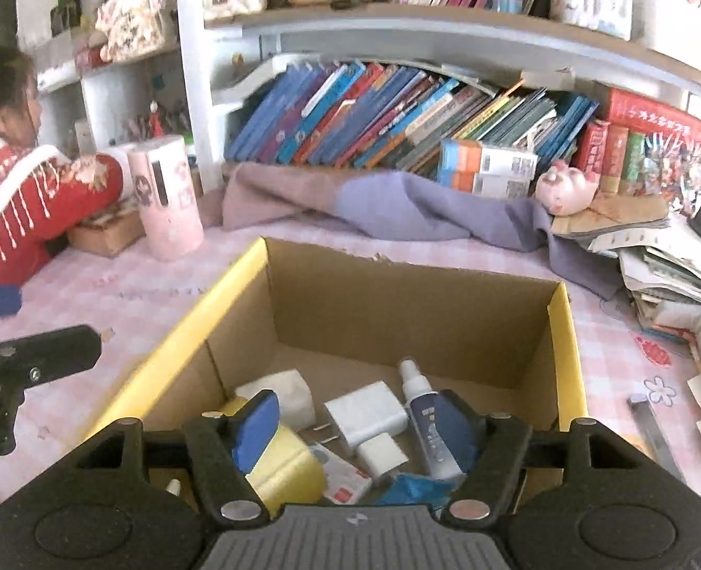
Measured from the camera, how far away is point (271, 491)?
184 mm

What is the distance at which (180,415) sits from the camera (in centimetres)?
22.5

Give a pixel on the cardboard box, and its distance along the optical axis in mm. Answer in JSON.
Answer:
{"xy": [565, 333], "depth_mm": 215}

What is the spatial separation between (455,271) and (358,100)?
0.447 metres

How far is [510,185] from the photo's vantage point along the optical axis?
54.8 centimetres

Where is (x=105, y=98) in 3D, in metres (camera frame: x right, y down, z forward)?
(-0.622, -0.484, 0.767)

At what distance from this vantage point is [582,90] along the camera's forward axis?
530 mm

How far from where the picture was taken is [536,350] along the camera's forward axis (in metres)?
0.276

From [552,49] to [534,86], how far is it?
164 millimetres

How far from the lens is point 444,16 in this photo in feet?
1.445

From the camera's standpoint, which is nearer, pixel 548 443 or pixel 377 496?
pixel 548 443

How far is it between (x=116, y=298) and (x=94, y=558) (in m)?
0.490

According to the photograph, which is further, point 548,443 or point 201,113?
point 201,113

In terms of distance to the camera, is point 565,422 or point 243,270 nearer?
point 565,422

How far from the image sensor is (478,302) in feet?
0.915

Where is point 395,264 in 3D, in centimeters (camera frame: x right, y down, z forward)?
(3.3, -1.5, 28.5)

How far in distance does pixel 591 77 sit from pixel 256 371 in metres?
0.762

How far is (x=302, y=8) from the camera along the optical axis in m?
0.470
